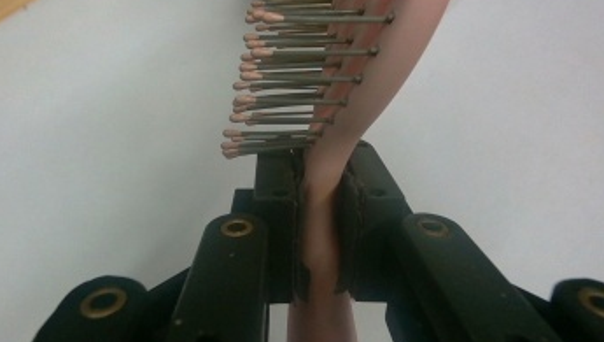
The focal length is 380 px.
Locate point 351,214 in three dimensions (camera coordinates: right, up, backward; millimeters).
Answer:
(11, -9, -84)

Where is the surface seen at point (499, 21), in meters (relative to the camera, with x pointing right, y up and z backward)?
(0.128, 0.097, -0.250)

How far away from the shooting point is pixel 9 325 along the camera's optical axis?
0.177 meters

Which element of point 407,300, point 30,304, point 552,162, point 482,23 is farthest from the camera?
point 482,23

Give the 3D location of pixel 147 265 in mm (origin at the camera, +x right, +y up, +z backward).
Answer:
(-78, -48, -189)

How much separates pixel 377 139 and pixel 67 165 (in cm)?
17.7

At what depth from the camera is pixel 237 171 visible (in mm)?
209

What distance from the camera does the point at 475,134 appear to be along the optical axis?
0.221m

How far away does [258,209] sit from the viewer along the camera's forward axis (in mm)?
80

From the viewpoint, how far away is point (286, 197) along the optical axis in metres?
0.080

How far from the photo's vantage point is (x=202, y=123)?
21.9 centimetres

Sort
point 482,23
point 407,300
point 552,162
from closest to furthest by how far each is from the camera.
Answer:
1. point 407,300
2. point 552,162
3. point 482,23

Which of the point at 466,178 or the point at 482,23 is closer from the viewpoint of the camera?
the point at 466,178

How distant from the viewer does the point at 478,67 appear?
23.7 cm

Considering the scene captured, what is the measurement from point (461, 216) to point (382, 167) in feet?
0.419

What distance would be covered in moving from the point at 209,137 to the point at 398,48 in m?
0.161

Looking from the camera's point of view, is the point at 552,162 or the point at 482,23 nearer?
the point at 552,162

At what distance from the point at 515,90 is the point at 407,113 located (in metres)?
0.068

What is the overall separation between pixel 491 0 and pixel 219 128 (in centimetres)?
19.9

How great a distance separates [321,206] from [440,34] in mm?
200

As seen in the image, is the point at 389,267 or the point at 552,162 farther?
the point at 552,162

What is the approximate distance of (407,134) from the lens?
220mm

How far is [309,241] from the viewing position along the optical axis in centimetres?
9.1
